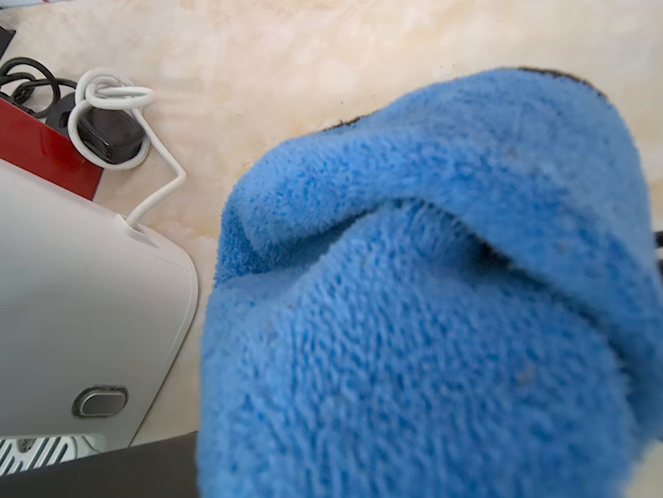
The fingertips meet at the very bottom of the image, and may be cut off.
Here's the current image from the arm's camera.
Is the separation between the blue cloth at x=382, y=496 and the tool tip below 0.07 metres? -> Yes
